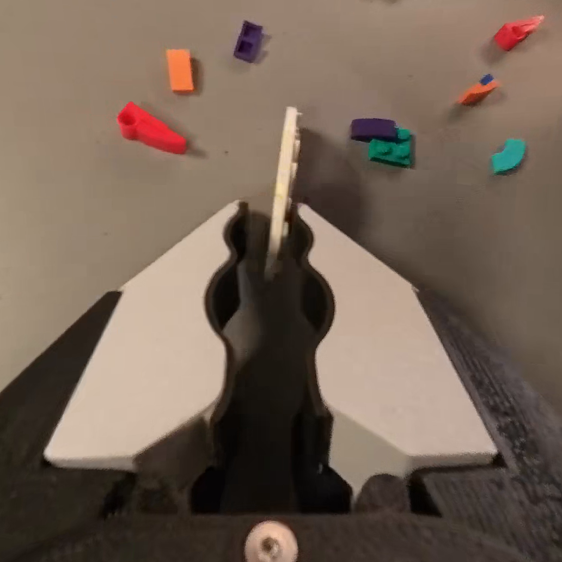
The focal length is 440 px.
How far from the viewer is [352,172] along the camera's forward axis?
16.9 centimetres

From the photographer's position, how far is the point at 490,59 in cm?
19.9

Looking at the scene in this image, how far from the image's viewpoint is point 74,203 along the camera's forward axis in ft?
0.47

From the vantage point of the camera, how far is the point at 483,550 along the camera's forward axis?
5.3cm

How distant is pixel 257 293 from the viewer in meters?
0.15

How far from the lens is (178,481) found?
0.07 meters

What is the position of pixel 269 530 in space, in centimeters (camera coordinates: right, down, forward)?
(-0.1, 2.9, 5.4)

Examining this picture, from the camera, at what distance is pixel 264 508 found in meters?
0.14

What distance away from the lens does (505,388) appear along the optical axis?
76 millimetres

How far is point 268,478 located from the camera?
137 mm
